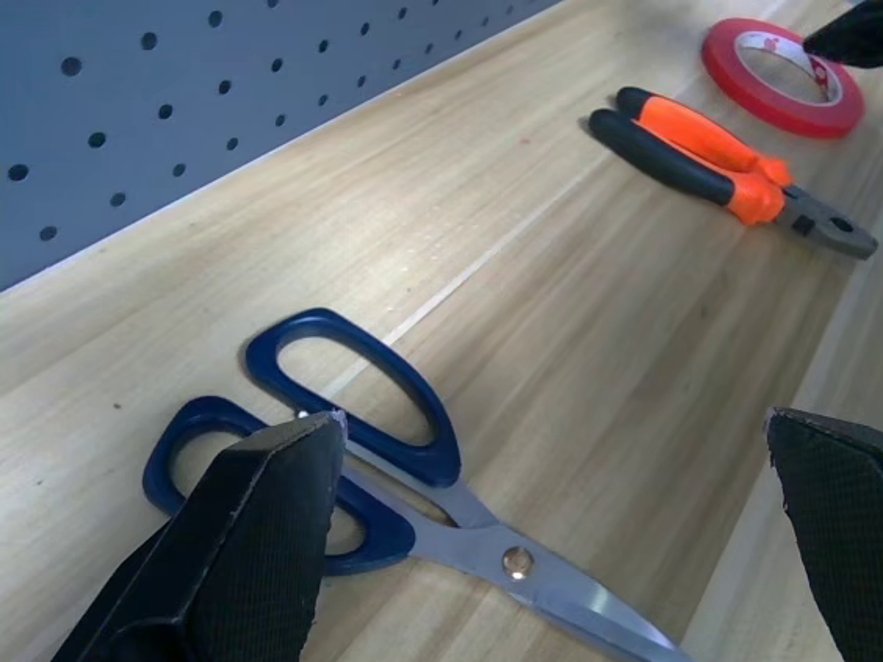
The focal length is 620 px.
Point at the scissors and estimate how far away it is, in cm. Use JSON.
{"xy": [663, 136], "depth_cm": 33.2}
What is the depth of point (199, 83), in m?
0.210
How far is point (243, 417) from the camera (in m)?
0.187
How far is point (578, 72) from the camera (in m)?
0.349
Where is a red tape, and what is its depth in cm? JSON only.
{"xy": [830, 118], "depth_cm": 38.5}
